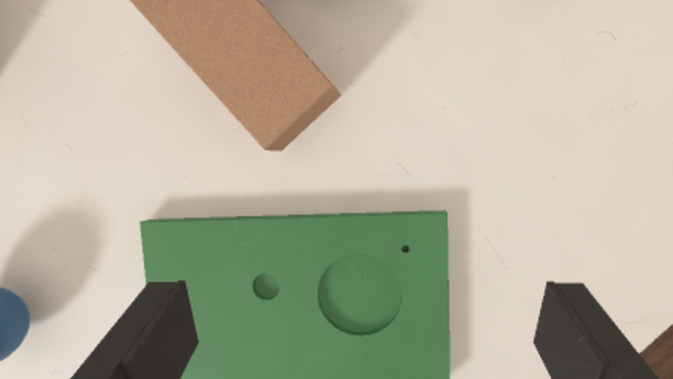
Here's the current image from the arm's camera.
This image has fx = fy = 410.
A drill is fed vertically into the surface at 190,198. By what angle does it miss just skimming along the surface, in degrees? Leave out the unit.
90
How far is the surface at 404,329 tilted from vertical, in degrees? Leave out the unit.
90
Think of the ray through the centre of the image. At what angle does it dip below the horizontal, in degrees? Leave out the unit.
81
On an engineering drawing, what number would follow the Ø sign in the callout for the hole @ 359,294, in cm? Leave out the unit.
4
